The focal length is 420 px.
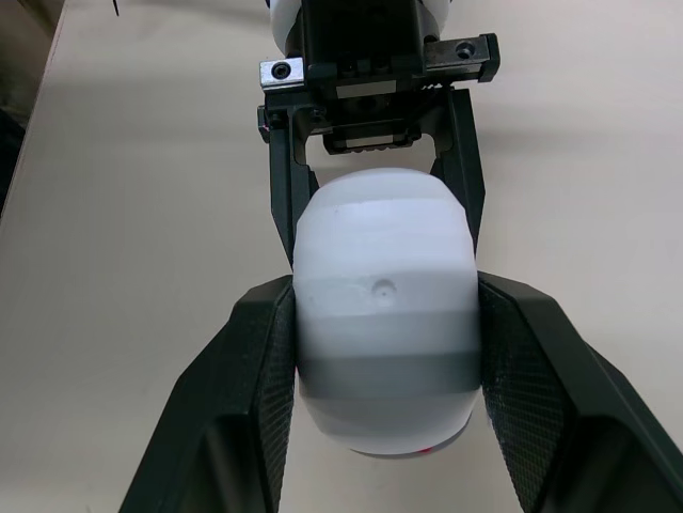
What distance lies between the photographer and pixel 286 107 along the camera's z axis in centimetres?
14.1

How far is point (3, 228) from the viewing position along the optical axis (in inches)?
9.10

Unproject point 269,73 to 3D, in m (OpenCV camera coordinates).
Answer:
(-0.024, -0.060, 0.135)

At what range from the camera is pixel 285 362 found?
8.0 cm

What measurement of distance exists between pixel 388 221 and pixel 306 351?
3.2cm

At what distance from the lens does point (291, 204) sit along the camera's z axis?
0.477ft

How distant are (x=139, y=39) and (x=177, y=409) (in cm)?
29.0

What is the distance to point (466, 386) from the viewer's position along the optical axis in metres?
0.086

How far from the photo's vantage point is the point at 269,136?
0.149 meters

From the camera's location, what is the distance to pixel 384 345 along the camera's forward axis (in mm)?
81

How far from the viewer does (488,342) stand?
86 mm

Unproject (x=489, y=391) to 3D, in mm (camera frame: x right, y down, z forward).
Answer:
(30, 28, 87)

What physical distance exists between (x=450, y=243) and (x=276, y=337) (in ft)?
0.134

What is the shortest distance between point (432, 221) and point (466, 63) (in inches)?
2.74

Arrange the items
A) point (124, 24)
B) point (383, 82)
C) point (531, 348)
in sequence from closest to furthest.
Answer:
1. point (531, 348)
2. point (383, 82)
3. point (124, 24)

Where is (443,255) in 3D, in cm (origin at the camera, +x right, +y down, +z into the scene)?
(2.0, 0.0, 8.6)

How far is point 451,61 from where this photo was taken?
130 millimetres

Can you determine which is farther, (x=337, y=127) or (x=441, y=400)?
(x=337, y=127)

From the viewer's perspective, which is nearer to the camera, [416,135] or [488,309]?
[488,309]

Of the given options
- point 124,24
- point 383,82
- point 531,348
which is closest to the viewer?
point 531,348

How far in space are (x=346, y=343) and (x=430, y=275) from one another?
0.070 feet

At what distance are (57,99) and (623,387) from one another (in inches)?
12.69

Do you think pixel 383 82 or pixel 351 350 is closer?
pixel 351 350
